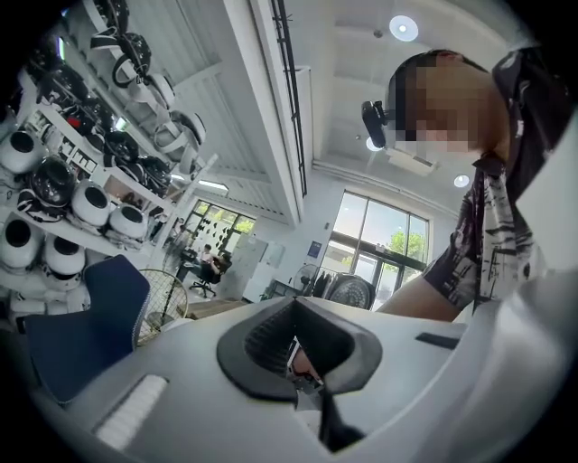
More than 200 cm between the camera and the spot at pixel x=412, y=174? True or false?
True
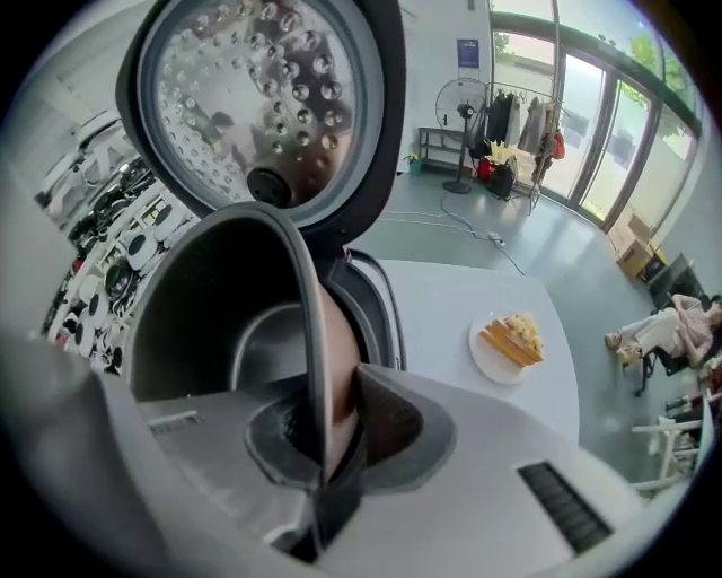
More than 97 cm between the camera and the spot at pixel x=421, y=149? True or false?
True
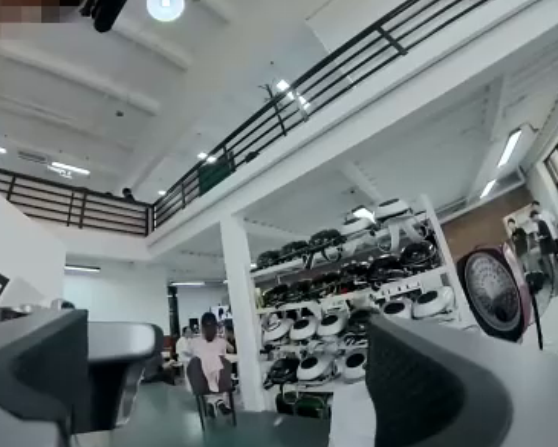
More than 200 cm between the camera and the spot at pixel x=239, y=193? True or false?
True
